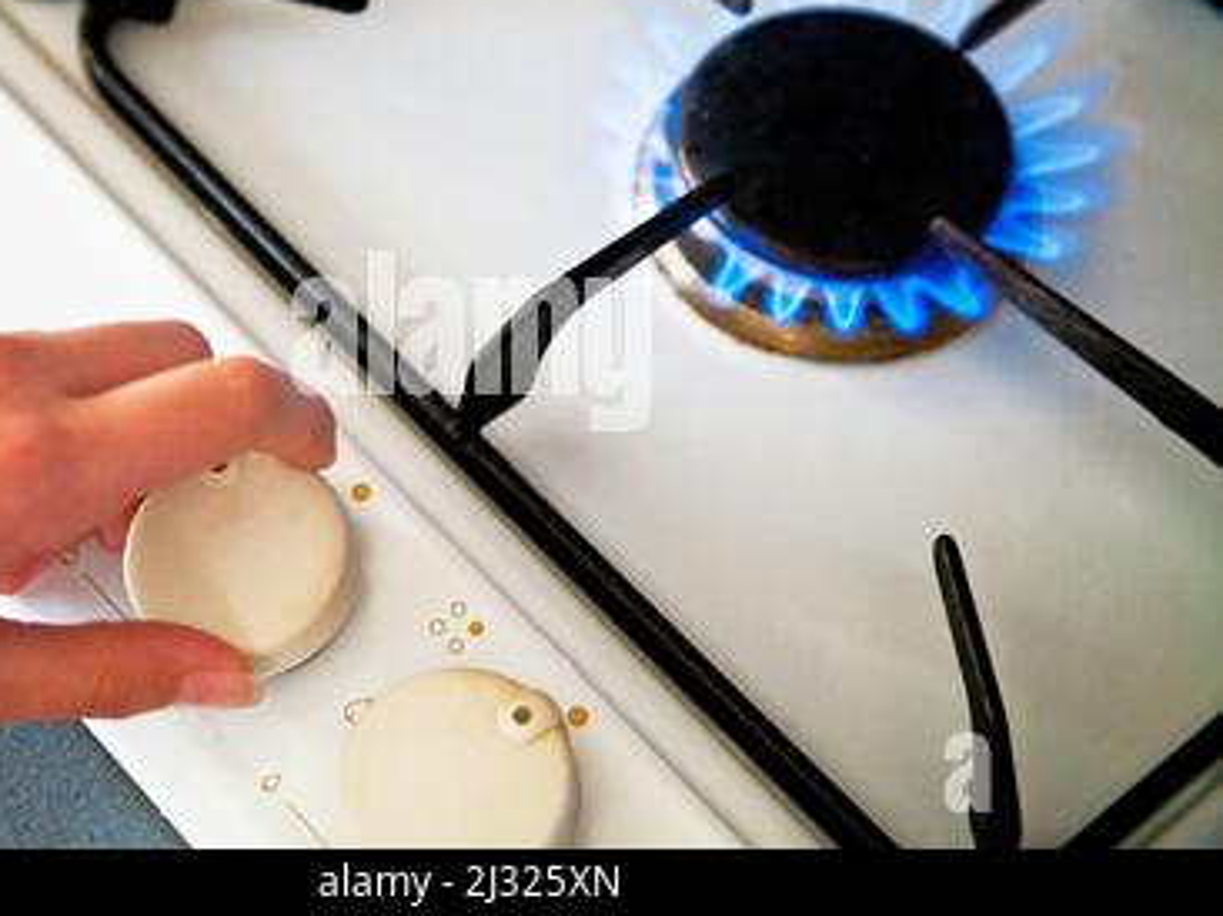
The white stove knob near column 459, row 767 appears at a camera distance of 0.502 meters.
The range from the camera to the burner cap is 0.590 meters.
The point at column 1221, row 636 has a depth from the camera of 0.561 meters.
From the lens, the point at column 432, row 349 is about 0.579 meters away.
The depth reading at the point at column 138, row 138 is 0.586 meters.
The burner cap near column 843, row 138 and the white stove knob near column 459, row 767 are 0.173 meters apart.
